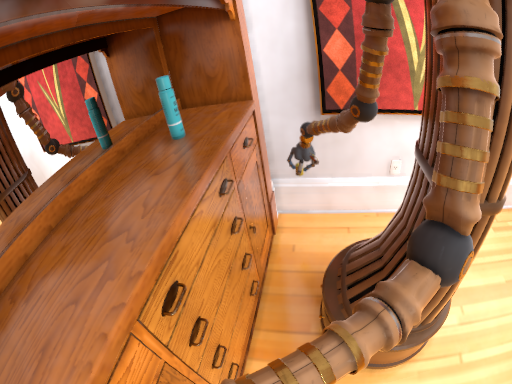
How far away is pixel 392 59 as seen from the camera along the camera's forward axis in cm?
112.1

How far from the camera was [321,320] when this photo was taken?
111.7 cm

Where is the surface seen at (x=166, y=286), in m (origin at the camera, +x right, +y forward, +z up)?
(-0.195, 0.523, -0.205)

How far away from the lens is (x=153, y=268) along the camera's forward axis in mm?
450

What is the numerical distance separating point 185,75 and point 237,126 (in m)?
0.508

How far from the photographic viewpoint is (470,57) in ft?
0.704

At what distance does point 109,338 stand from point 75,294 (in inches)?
5.56

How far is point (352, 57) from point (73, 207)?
1.383 meters

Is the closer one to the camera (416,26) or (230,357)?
(230,357)

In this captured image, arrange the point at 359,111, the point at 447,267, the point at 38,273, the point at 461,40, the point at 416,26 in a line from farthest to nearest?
the point at 416,26, the point at 359,111, the point at 38,273, the point at 447,267, the point at 461,40

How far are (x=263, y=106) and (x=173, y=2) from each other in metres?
0.960

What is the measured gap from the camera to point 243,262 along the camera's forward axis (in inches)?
42.14

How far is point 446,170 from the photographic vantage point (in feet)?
0.903

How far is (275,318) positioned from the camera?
1.227 m

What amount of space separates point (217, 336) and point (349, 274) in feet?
1.950

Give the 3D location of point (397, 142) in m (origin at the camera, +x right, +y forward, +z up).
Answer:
(0.867, 1.429, 0.303)

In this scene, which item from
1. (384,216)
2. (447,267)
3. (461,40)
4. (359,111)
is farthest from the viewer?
(384,216)

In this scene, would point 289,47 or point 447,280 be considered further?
point 289,47

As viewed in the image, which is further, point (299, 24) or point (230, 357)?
point (299, 24)

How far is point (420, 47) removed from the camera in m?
1.038

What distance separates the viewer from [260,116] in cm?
137.1

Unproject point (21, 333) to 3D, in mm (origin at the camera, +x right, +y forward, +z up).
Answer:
(-453, 308, -273)

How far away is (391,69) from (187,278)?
134.9cm
